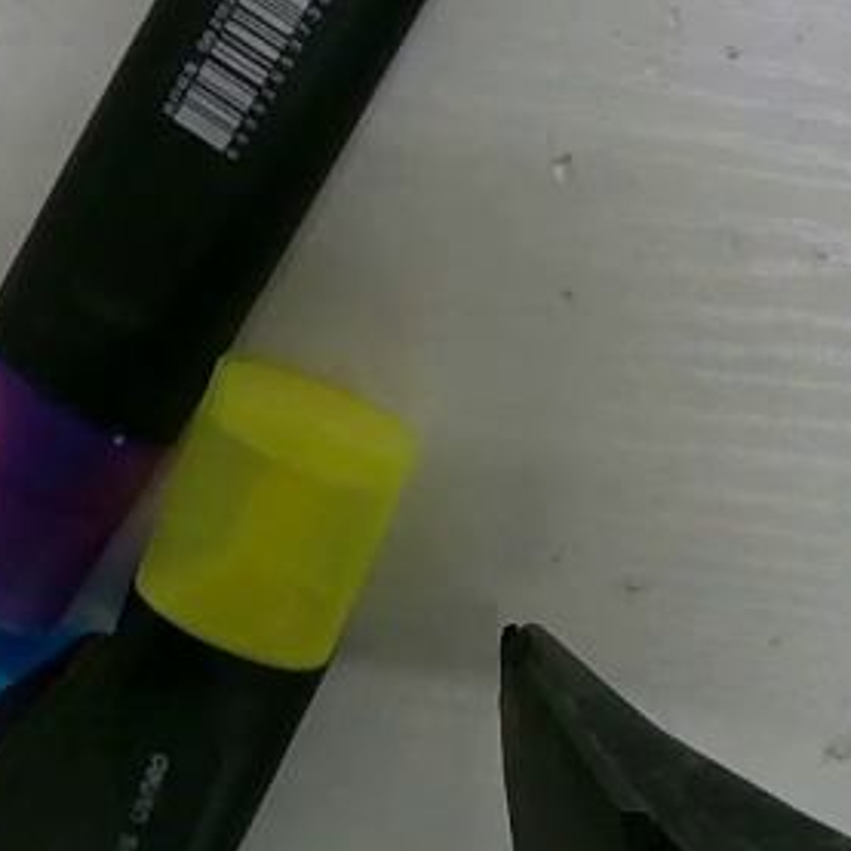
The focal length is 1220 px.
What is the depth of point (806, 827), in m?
0.09
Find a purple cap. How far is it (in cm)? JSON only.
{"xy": [19, 496], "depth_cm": 14.8}
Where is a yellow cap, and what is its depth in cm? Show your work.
Pixel: (293, 471)
Endpoints: (217, 647), (325, 386)
Size in pixels = √((325 − 217)² + (647 − 386)²) = 282 px
True size ≈ 3.4 cm
Distance = focal length × true size / size in pixels = 1220 × 3.4 / 282 = 14.7 cm
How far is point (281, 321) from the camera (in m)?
0.15
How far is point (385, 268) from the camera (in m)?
0.15
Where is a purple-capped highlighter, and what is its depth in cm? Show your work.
Pixel: (265, 44)
Endpoints: (77, 146), (278, 259)
Size in pixels = √((278 − 77)² + (259 − 146)²) = 231 px
True size ≈ 2.6 cm
Distance = focal length × true size / size in pixels = 1220 × 2.6 / 231 = 13.7 cm
